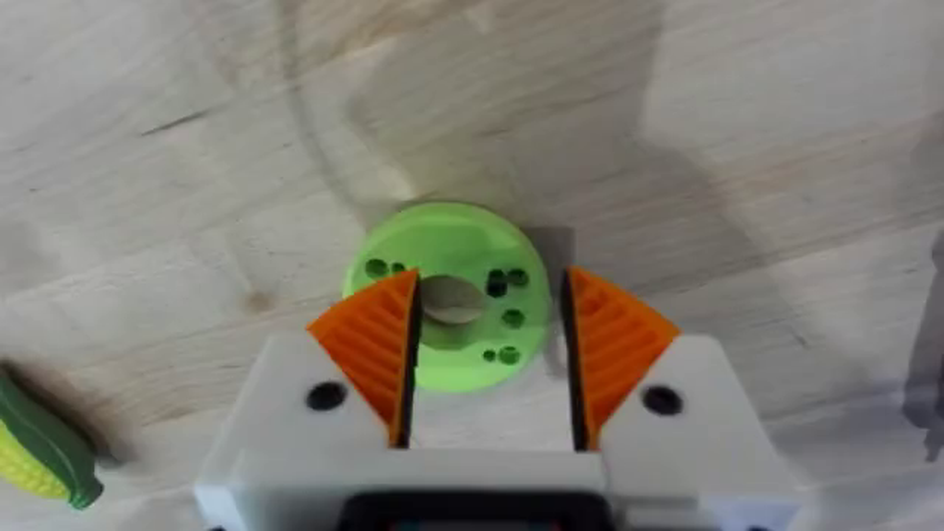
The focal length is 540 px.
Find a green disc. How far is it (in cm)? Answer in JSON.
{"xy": [474, 255], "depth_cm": 21.5}
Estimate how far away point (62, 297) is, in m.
0.257
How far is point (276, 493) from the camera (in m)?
0.096
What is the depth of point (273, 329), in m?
0.260
